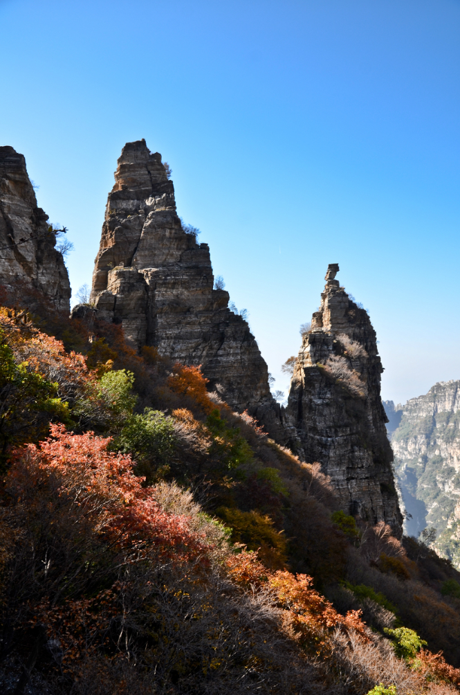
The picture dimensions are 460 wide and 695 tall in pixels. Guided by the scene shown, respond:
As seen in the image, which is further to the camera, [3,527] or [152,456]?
[152,456]

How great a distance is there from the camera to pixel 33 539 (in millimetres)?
8703

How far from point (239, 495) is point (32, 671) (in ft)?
49.3

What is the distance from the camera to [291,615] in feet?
41.0

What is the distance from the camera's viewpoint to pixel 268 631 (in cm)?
1142

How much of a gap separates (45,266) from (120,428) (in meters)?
21.1

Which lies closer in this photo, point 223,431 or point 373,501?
point 223,431

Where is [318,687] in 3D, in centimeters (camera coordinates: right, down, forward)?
(220, 843, 1015)

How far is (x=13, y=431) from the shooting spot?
41.6ft

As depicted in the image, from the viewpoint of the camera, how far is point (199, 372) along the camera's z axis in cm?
3938

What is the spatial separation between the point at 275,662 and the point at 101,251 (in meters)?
43.0

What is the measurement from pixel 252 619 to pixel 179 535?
288 cm

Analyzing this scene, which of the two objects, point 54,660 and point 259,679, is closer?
point 54,660

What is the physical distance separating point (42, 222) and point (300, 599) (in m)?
31.9

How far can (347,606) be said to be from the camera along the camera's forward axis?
18.2 metres

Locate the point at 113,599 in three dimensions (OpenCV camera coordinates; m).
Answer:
(-2.60, 5.60, 9.11)

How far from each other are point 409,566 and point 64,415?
35040 millimetres

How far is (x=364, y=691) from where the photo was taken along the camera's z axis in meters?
11.4

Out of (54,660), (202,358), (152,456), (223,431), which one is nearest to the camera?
(54,660)

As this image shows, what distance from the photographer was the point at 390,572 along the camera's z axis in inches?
1143

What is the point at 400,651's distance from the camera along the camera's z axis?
627 inches

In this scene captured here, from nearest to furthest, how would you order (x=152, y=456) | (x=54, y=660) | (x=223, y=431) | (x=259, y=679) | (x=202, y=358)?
1. (x=54, y=660)
2. (x=259, y=679)
3. (x=152, y=456)
4. (x=223, y=431)
5. (x=202, y=358)

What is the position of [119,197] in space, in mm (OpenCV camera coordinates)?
(-12663, -17134, 46812)
